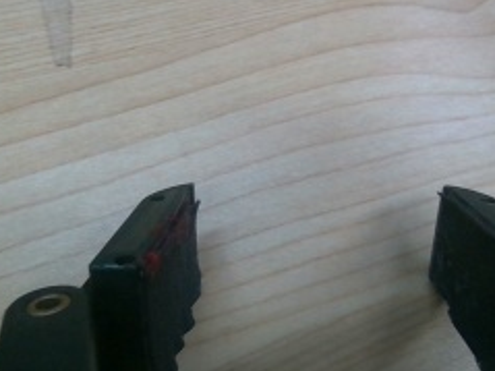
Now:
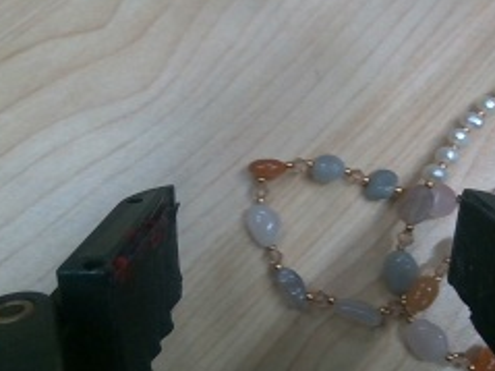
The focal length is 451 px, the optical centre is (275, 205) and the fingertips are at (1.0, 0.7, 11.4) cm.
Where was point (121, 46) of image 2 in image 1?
[479, 34]
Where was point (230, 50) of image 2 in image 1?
out of view
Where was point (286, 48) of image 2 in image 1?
out of view
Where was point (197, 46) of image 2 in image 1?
out of view
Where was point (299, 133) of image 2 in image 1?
out of view
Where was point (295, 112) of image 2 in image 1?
out of view
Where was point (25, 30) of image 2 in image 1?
out of view
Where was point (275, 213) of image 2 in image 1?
out of view
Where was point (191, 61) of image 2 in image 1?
out of view
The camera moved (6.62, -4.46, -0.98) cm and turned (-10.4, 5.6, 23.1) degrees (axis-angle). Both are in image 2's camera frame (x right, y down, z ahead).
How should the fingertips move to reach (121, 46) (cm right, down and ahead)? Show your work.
Same point in image 1: (479, 34)
Lens distortion: small
With the camera's turn undone = (479, 34) rotated by (10.4, -5.6, -23.1) degrees = (342, -124)
Shift in x = 342 − 121 = 221 px
Pixels from centre = 342 − 275 = 67 px
Depth = (focal length × move right − pixels from centre × move ahead) / shift = (451 × 6.62 − 67 × (-0.98)) / 221 = (2985.62 − (-65.66)) / 221 = 3051.28 / 221 = 13.8 cm
Right of the camera = (x − centre x) × depth / focal length = (121 − 275) × 13.8 / 451 = -4.7 cm
Down from the camera = (y − centre y) × depth / focal length = (46 − 205) × 13.8 / 451 = -4.9 cm
From the fingertips = (right, down, depth) − fingertips = (-4.7, -4.9, 13.8) − (1.0, 0.7, 11.4) = (-5.7, -5.6, 2.4) cm
If I closed now, would that point be between the fingertips? no
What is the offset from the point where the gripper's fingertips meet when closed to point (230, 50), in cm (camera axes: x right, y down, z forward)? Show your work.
Same point in image 1: out of view, so can't triangulate
Estimated depth ≈ 13.6 cm
Right of the camera = (x − centre x) × depth / focal length = (230 − 275) × 13.6 / 451 = -1.4 cm
Down from the camera = (y − centre y) × depth / focal length = (50 − 205) × 13.6 / 451 = -4.7 cm
From the fingertips = (right, down, depth) − fingertips = (-1.4, -4.7, 13.6) − (1.0, 0.7, 11.4) = (-2.4, -5.4, 2.2) cm
If I closed now, would that point be between the fingertips? no
